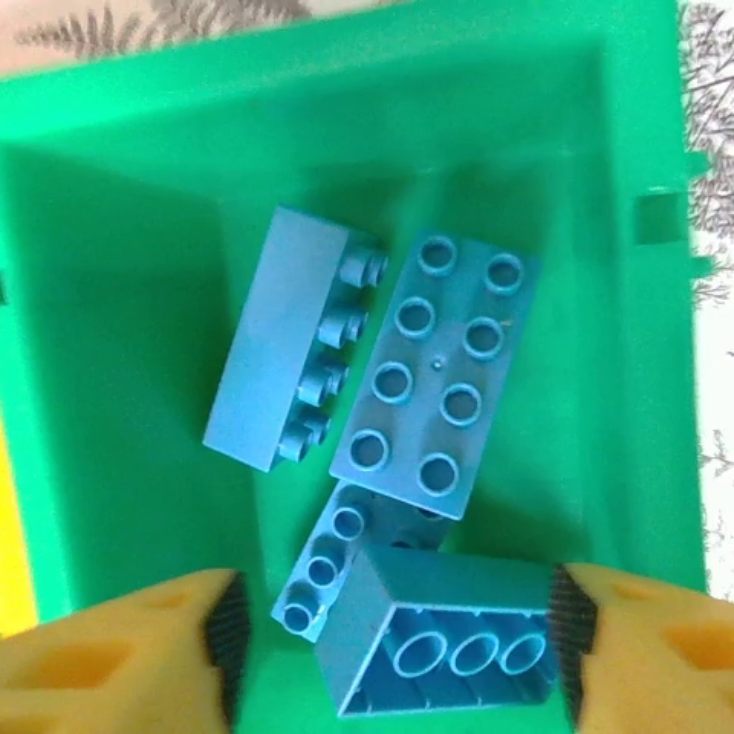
Question: Along the approach direction, how far is the green container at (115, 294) past the fingertips? Roughly is fine.
Answer: around 2 inches

Question: Sideways distance, fingertips to the blue brick at (302, 312)? Roughly is fine.
Answer: left: 1 inch

Question: For the blue brick at (302, 312), give the up-or-down offset from the gripper's boresight in the wrist image. Roughly is fine.
Answer: up: 1 inch

